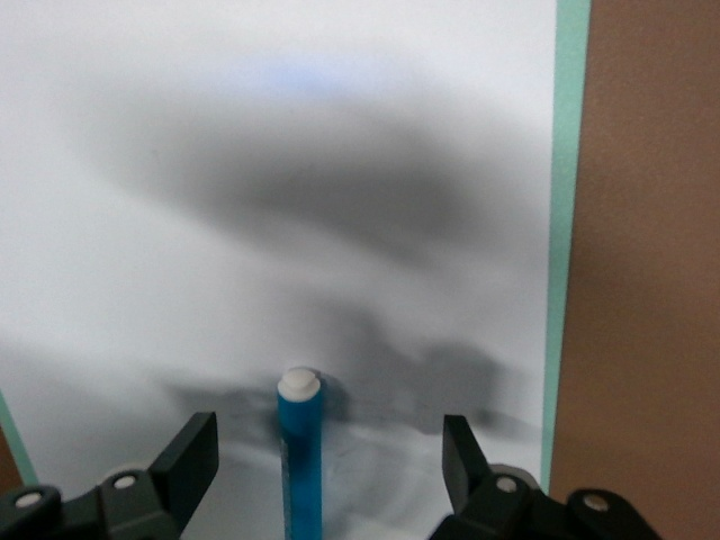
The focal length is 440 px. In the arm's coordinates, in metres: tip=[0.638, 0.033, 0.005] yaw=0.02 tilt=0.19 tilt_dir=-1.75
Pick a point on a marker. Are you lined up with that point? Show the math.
Marker: pixel (300, 473)
Going straight down, the gripper lands at: (335, 419)
Error right in the image ~ -0.013 m
Error up in the image ~ -0.015 m
Image right, in the arm's axes = (cos(yaw), sin(yaw)) = (cos(0.02), sin(0.02)) = (1.000, 0.020)
Image up, in the arm's axes = (-sin(yaw), cos(yaw)) = (-0.020, 1.000)
Move = error right * image right + error up * image up = -0.013 * (1.000, 0.020) + (-0.015) * (-0.020, 1.000) = (-0.013, -0.015) m
New position = tip + move = (0.638, 0.033) + (-0.013, -0.015) = (0.625, 0.018) m
Length of the move = sqrt((-0.013)**2 + (-0.015)**2) = 0.01985 m
Lined up (within 0.02 m)? 0.01985 < 0.02, so yes
